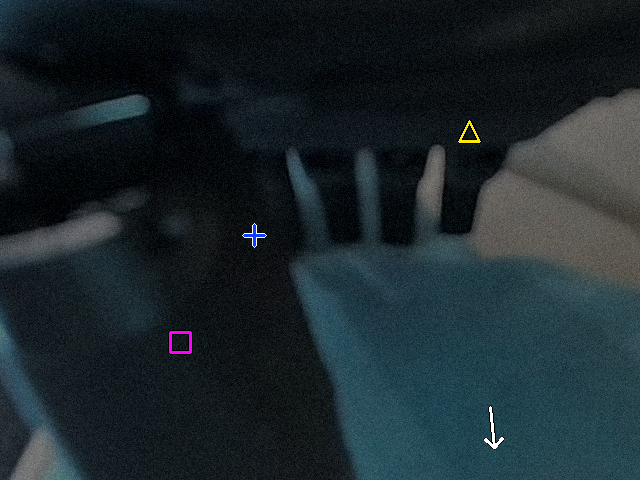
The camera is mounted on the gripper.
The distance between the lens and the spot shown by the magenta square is 7 cm.
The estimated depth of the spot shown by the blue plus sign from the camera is 7 cm.
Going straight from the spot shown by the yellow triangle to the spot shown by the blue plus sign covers 3 cm.
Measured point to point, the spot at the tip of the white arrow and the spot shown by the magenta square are 12 cm apart.
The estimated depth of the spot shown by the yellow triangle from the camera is 7 cm.
